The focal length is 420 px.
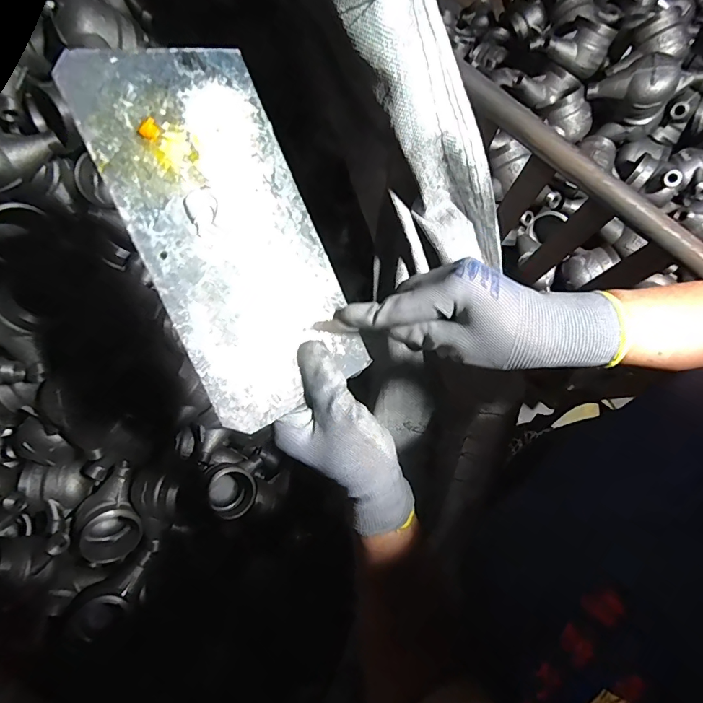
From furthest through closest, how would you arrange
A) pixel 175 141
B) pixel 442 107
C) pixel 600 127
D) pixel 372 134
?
pixel 600 127 → pixel 372 134 → pixel 442 107 → pixel 175 141

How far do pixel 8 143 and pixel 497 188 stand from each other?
28.81 inches

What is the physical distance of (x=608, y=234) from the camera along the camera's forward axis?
0.747 meters

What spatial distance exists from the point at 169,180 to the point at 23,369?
1.415ft

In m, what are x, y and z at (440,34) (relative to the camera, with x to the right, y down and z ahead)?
(0.082, -0.292, 0.383)

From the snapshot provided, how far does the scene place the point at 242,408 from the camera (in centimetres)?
26.4

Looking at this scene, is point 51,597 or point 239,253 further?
point 51,597

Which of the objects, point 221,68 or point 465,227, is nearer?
point 221,68

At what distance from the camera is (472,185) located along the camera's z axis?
44.9 centimetres

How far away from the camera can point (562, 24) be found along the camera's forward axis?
81.5cm

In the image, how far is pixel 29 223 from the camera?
0.609 meters

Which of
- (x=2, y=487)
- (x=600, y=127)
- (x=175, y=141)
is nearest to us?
(x=175, y=141)

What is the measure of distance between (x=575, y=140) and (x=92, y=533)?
43.86 inches

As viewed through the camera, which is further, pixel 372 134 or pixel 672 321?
pixel 372 134

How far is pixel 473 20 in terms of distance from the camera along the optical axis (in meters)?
1.355

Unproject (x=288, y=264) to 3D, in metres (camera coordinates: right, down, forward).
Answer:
(-0.045, -0.062, 0.298)

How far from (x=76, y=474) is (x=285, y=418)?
0.588 m

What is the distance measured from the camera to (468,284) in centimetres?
26.3

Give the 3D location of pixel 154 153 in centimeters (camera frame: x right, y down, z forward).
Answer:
(-12.0, -12.0, 25.3)

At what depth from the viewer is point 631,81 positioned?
0.710 meters

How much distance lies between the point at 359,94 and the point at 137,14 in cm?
32.4

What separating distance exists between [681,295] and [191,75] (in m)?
0.363

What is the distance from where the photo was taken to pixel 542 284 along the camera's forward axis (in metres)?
0.826
